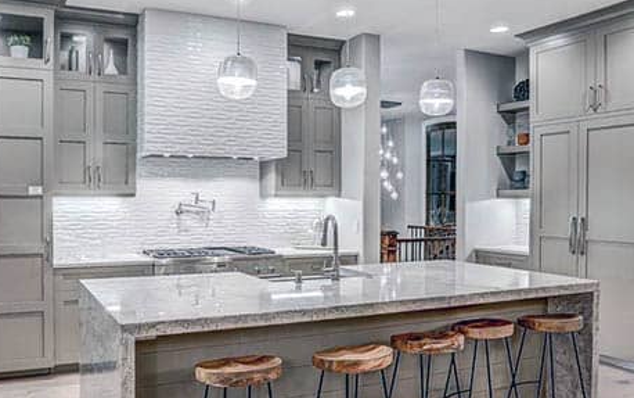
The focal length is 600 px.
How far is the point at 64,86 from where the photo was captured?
466cm

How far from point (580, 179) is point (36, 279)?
4.58 m

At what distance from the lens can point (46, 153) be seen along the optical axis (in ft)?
14.2

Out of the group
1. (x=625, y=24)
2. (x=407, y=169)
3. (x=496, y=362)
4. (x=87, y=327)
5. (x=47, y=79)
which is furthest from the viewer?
(x=407, y=169)

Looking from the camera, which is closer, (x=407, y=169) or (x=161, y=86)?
(x=161, y=86)

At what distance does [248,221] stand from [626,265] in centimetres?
316

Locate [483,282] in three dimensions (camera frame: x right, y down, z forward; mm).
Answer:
(884, 460, 3442)

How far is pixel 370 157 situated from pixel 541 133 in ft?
5.04

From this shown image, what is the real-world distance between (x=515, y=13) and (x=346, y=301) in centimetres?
364

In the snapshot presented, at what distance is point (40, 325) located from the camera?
4261mm

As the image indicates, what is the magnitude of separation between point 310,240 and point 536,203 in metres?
2.10

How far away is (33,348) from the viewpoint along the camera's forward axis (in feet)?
13.9

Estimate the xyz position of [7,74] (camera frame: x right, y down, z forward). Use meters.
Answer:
(-2.32, -0.94, 4.20)

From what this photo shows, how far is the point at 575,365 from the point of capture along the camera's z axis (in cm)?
375

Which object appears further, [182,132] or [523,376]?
[182,132]

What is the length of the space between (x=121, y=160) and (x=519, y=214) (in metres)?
4.36

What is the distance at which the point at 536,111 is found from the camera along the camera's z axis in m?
5.92

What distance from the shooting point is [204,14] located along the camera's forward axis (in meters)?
5.04

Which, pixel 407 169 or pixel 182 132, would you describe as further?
pixel 407 169

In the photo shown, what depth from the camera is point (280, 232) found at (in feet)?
19.6

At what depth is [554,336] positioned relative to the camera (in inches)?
151

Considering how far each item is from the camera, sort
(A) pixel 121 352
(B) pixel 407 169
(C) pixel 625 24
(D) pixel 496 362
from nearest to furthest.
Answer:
(A) pixel 121 352 → (D) pixel 496 362 → (C) pixel 625 24 → (B) pixel 407 169

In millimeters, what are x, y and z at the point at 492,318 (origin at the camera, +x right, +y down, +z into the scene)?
(972, 686, 3599)
